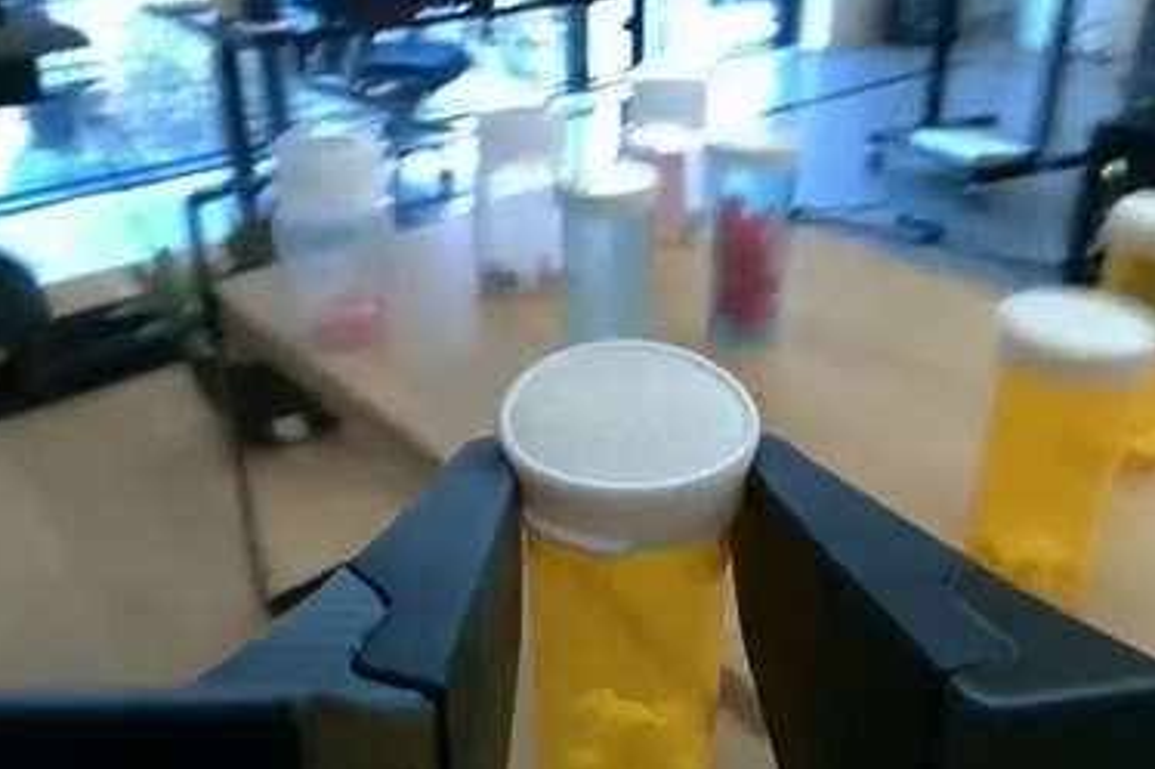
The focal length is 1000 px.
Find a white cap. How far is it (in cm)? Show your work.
Location: (625, 415)
Edges: (511, 461), (759, 428)
Size in pixels = sqrt((759 - 511)^2 + (461 - 428)^2) = 250 px
Actual size ≈ 2.4 cm
Depth = focal length * actual size / size in pixels = 1000 * 2.4 / 250 = 9.6 cm
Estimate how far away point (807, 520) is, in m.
0.084
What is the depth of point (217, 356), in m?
0.487
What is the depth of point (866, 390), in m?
0.276
